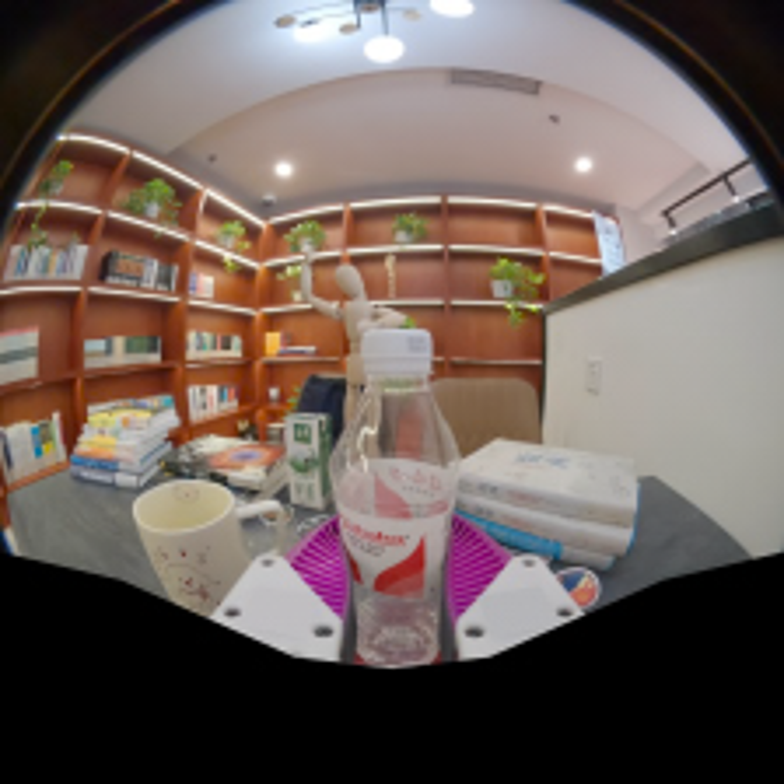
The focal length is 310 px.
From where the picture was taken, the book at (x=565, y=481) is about 29.4 cm away.
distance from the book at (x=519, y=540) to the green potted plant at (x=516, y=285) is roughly 206.9 cm
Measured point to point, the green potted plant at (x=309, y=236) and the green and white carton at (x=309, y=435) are 229.9 cm apart.
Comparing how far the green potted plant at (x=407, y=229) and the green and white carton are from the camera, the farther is the green potted plant.
